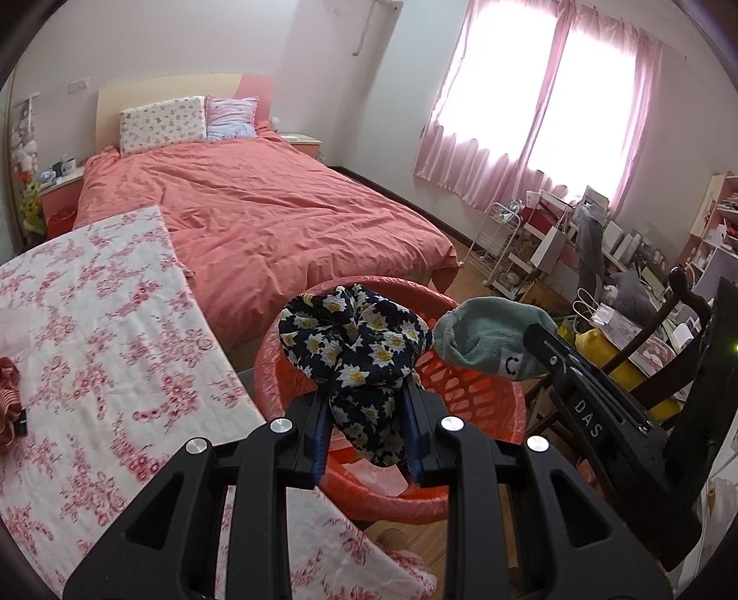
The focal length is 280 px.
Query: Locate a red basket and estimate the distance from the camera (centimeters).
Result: column 465, row 392, 36 centimetres
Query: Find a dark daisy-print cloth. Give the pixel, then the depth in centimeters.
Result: column 354, row 342, 10 centimetres
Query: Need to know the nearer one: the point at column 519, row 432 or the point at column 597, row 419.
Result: point at column 597, row 419
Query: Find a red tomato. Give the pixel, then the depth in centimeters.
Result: No red tomato visible
